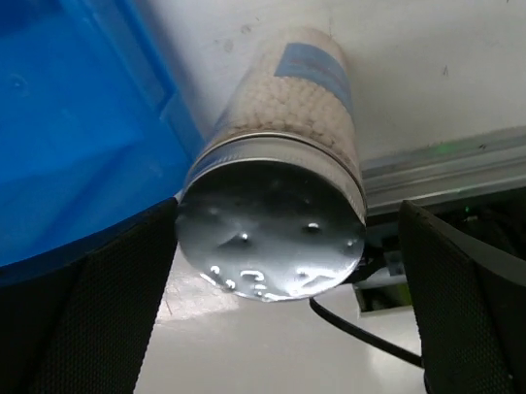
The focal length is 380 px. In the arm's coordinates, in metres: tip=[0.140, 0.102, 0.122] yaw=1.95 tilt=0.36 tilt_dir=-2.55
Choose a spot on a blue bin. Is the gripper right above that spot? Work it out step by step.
Blue bin: at (98, 141)
Spot straight below the gripper: (288, 209)
Error right in the picture ≈ -0.151 m
Error up in the picture ≈ -0.033 m (measured in the arm's xy plane; from this camera angle, the point appears above the landing spot)
Picture right, in the arm's axes = (cos(yaw), sin(yaw)) = (cos(1.95), sin(1.95)) = (-0.370, 0.929)
Picture up, in the arm's axes = (-sin(yaw), cos(yaw)) = (-0.929, -0.370)
Move = error right × picture right + error up × picture up = -0.151 × (-0.370, 0.929) + (-0.033) × (-0.929, -0.370) = (0.087, -0.128) m
Goal = tip + move = (0.140, 0.102) + (0.087, -0.128) = (0.227, -0.026) m
Distance to move = √(0.087² + (-0.128)²) = 0.155 m
Lined up (within 0.02 m)? 0.155 ≥ 0.02, so no
